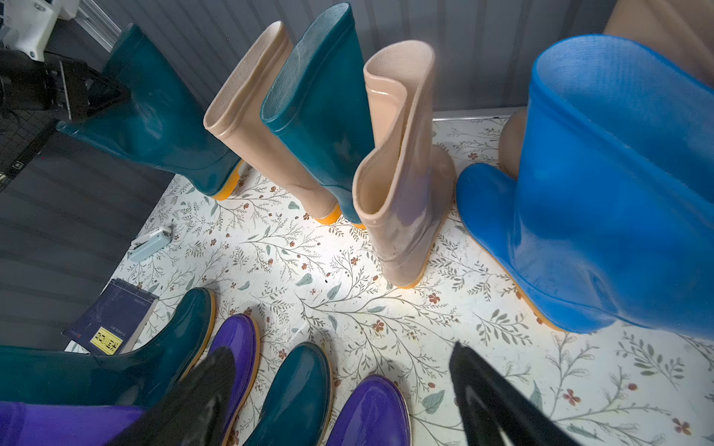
What is the current distance between the fingertips and the bright blue rubber rain boot at (598,233)?
0.18 m.
if the hand moves 0.2 m straight ahead, does it still fall short of the beige boot at (405,177)
Reply YES or NO.
NO.
Is the gripper to the left of the beige boot at (405,177) in the image? Reply YES or NO.
YES.
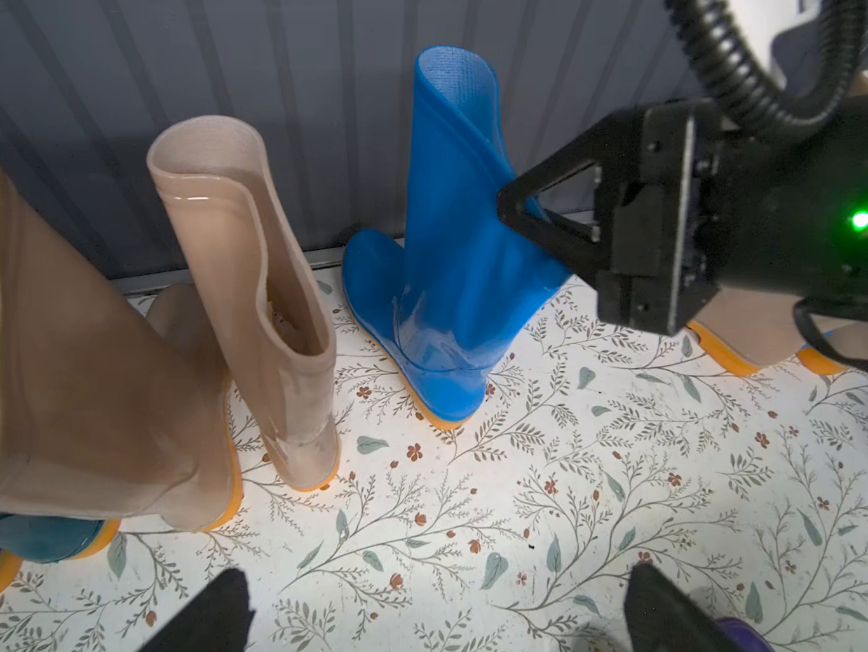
What is the current distance between the fingertips and the beige boot at (271,319)?
0.14 m.
if the hand moves 0.13 m straight ahead, does it still fall short of the bright blue rubber rain boot at (445,298)
Reply YES or NO.
YES.
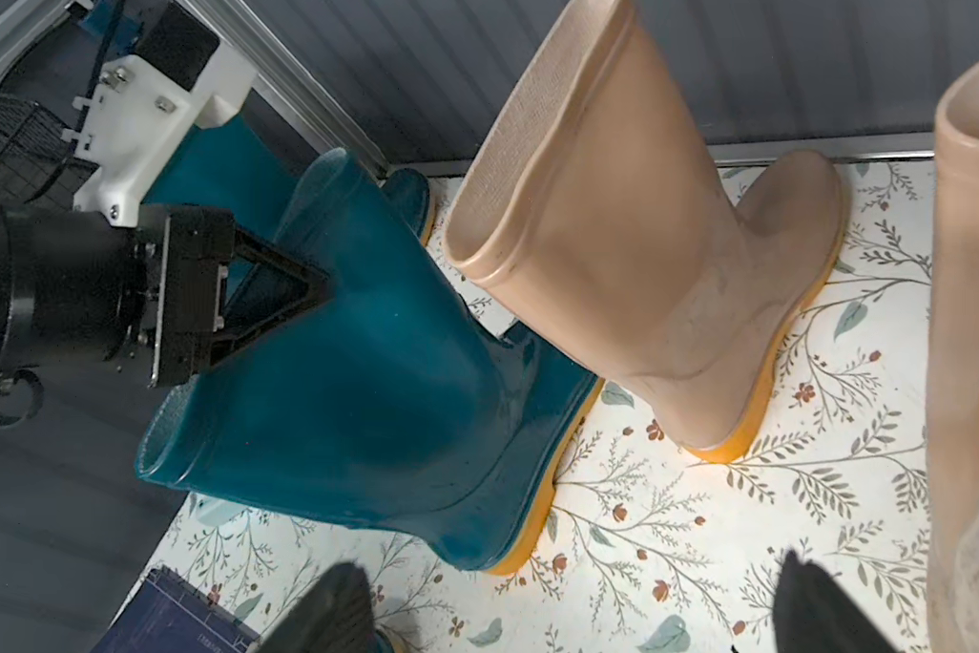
What is the current distance between the fingertips and the beige boot at (600,234)?
0.21 m.
